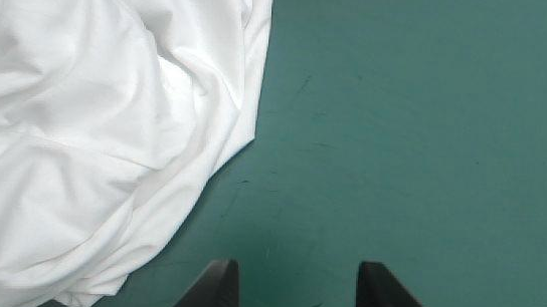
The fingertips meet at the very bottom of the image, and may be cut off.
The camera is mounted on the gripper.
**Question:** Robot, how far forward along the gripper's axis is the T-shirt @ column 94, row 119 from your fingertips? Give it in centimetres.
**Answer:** In the gripper's forward direction, the gap from the tips to the T-shirt @ column 94, row 119 measures 16.8 cm.

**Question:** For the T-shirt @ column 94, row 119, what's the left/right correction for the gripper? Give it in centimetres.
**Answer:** To be in line with the T-shirt @ column 94, row 119, the fingertips should slide 11.3 cm left.

